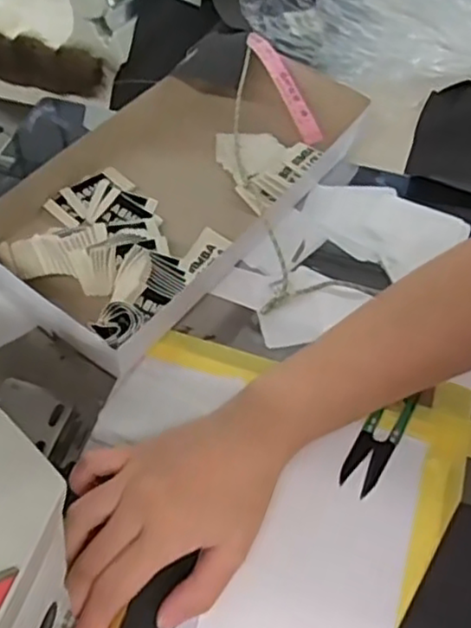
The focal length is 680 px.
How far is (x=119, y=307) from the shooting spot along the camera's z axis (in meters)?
0.431

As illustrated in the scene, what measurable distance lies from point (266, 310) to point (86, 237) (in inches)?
5.50

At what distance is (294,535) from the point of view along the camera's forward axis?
38.9cm

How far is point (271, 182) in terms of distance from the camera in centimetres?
52.6

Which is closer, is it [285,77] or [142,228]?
[142,228]

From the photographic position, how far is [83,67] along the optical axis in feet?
1.958

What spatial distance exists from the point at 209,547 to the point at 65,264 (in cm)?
22.3

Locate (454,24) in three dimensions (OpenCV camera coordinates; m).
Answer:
(0.193, -0.256, 0.592)

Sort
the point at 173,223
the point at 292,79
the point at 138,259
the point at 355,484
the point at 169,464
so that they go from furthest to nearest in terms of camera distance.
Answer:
the point at 292,79, the point at 173,223, the point at 138,259, the point at 355,484, the point at 169,464

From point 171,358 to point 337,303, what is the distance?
0.123 metres

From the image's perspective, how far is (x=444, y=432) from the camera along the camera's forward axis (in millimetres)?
425

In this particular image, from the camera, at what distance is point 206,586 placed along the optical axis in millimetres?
355

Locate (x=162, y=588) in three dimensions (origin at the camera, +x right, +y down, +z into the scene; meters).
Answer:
(-0.038, 0.142, 0.355)

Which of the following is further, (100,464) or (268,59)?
(268,59)

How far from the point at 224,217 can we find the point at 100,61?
200 millimetres

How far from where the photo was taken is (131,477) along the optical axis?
0.364 meters

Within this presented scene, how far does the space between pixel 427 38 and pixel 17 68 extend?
373 millimetres

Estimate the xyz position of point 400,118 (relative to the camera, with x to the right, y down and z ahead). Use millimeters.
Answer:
(147, -176, 602)

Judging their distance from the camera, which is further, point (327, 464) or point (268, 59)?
point (268, 59)

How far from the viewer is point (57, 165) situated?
0.521 m

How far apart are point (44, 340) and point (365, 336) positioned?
0.216m

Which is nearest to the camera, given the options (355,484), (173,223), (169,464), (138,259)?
(169,464)

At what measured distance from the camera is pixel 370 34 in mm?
580
